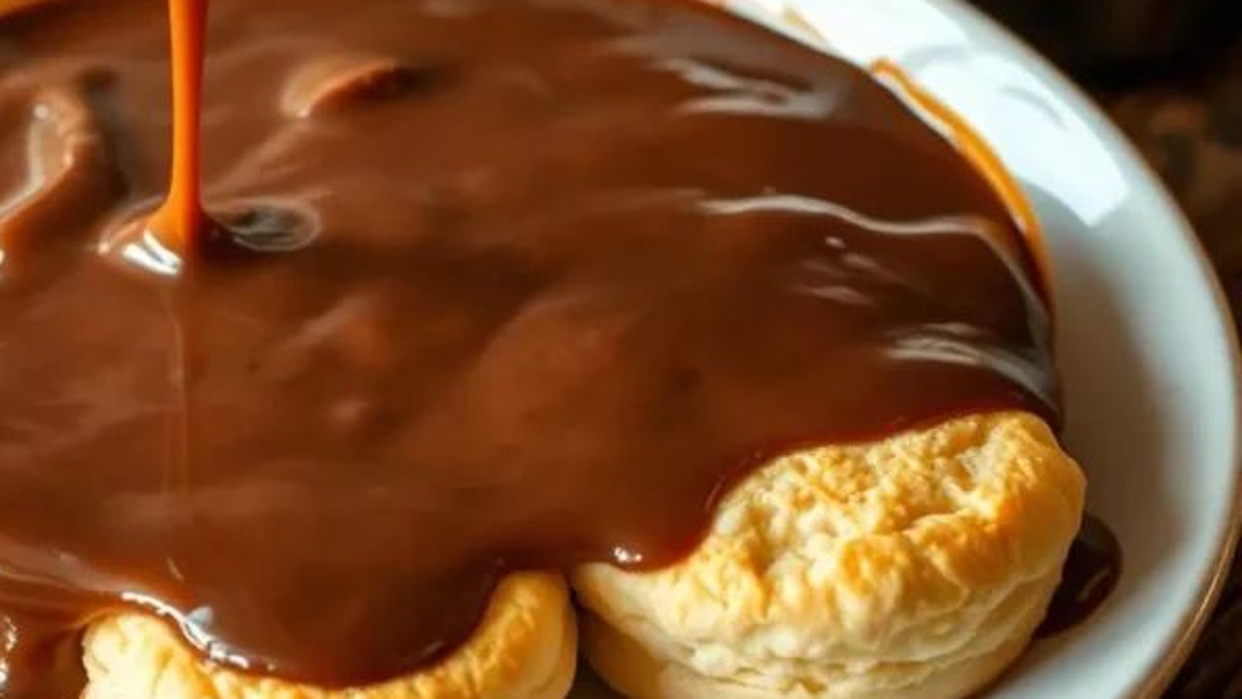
[request] depth from camera for the golden biscuit at (849, 587)
[reply] 41.5 cm
[request] Depth-wise, pixel (573, 219) or pixel (1097, 19): which comes first?
[reply] Pixel (573, 219)
[request] How far is pixel (1191, 464) from me, looking through this camera?
[reply] 45.2 cm
[request] How far away does pixel (240, 9) sit from the point where this was shot?
[reply] 51.8 cm
